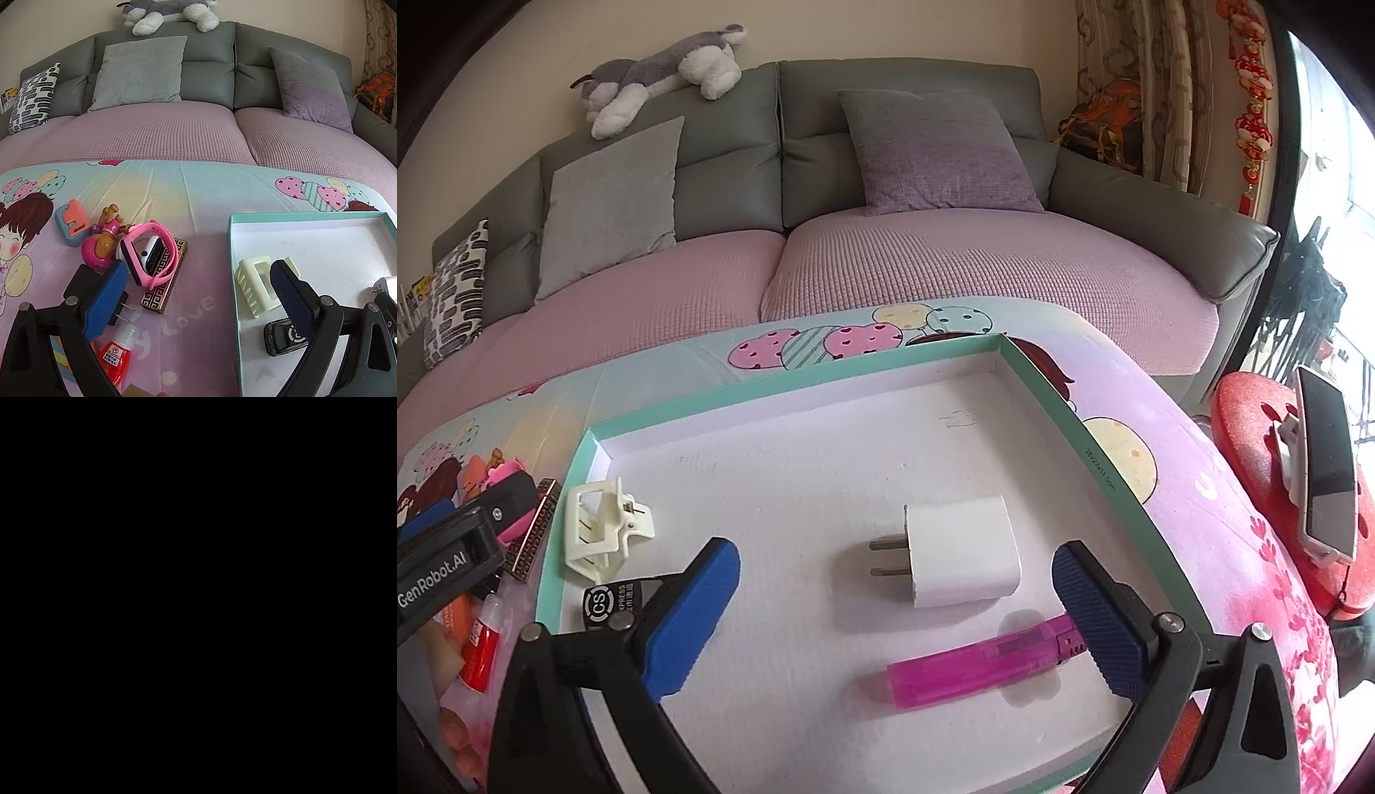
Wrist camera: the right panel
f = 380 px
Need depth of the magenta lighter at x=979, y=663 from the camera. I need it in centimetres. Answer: 12.0
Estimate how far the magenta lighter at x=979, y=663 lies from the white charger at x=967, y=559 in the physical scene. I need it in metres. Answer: 0.042
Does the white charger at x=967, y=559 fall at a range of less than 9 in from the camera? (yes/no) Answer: Yes.
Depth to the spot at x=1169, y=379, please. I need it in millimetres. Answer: 561
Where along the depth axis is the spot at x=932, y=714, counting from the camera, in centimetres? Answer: 11.4
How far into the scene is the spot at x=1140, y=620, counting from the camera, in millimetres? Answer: 64
